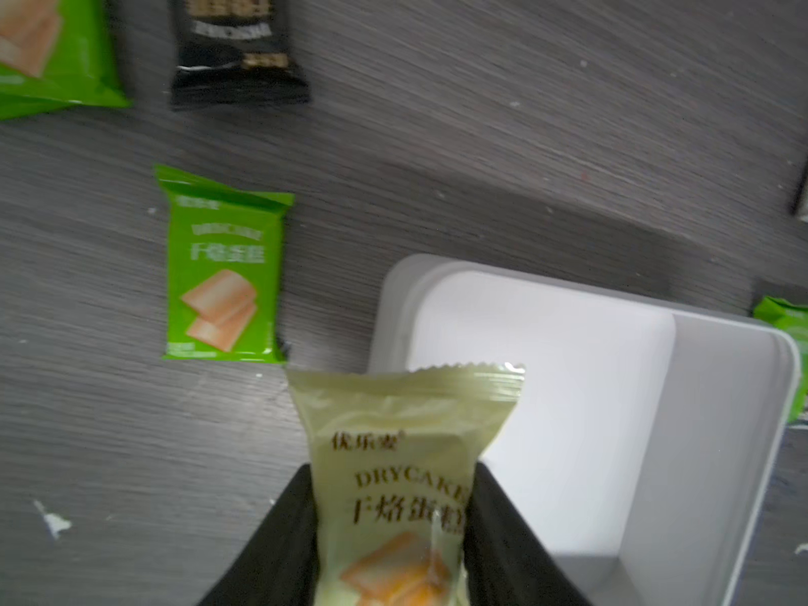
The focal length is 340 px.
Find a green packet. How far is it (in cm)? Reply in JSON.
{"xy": [226, 223], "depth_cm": 14.2}
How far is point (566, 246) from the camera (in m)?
0.185
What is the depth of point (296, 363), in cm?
16.8
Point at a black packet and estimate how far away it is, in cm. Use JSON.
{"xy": [237, 66], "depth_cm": 13.4}
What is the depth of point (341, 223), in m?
0.163
